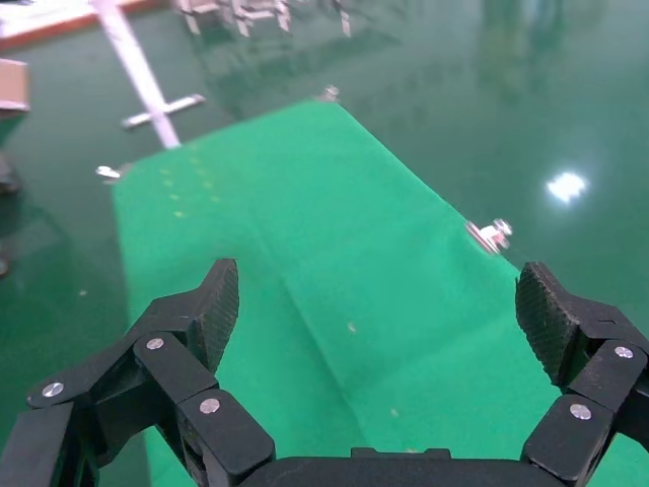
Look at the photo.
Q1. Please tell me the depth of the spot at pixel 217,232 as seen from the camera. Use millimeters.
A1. About 879 mm from the camera.

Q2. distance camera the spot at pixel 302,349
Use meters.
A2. 0.650 m, roughly.

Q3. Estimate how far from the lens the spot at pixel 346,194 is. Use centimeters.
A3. 86.4 cm.

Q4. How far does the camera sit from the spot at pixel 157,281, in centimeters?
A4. Roughly 82.2 cm.

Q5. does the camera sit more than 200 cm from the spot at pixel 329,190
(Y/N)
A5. N.

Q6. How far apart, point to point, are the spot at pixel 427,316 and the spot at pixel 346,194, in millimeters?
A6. They're about 325 mm apart.

